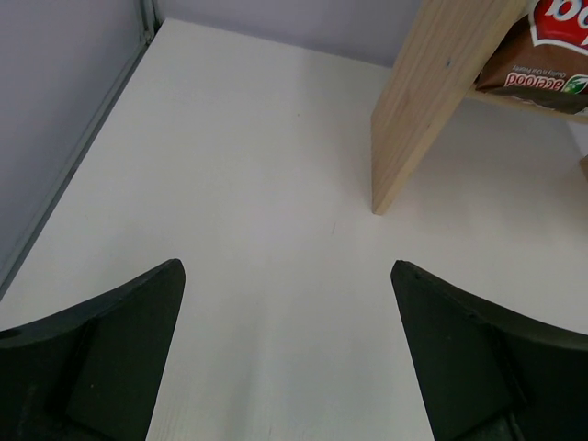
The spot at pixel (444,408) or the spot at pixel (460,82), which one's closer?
The spot at pixel (444,408) is closer to the camera.
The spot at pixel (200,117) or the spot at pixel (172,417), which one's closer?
The spot at pixel (172,417) is closer to the camera.
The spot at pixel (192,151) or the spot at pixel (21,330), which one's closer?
The spot at pixel (21,330) is closer to the camera.
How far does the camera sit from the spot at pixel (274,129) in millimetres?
Its depth is about 542 mm.
